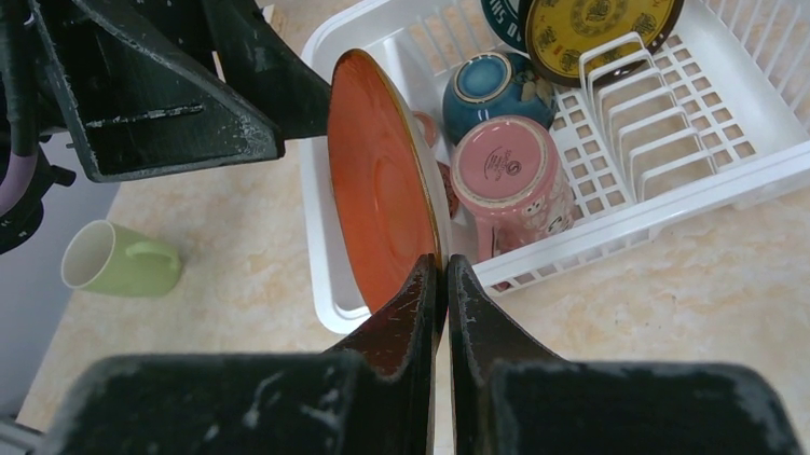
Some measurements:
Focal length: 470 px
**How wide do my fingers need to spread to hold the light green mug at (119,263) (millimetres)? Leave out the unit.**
79

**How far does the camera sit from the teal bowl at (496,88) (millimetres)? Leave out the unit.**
448

